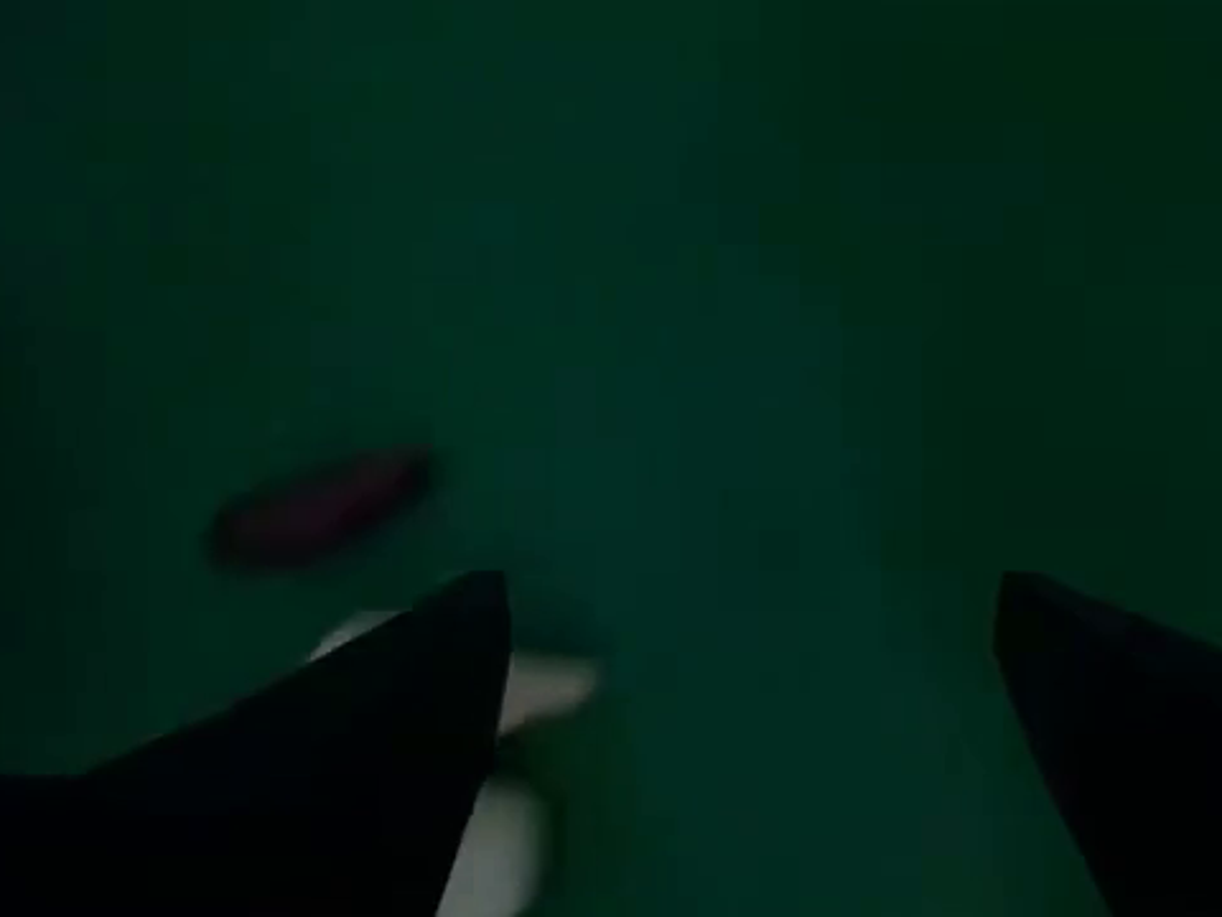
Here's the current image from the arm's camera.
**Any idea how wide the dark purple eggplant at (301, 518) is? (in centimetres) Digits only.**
2.3

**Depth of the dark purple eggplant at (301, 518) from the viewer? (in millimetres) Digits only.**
215

